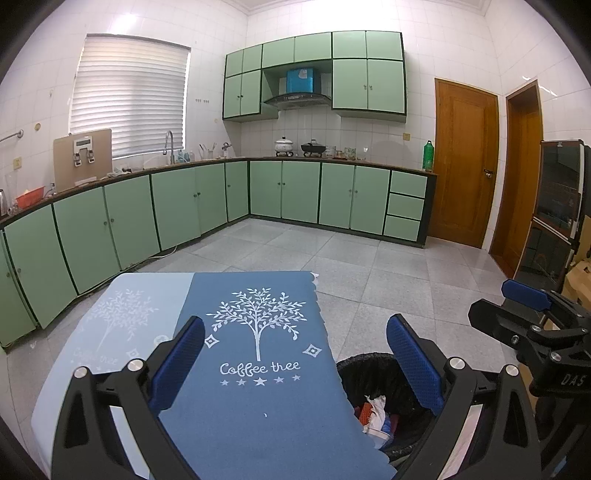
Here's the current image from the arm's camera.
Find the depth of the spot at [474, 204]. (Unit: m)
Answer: ~2.06 m
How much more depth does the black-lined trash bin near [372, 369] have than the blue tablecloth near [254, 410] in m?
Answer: ~0.33 m
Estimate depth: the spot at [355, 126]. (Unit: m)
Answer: ~2.36 m
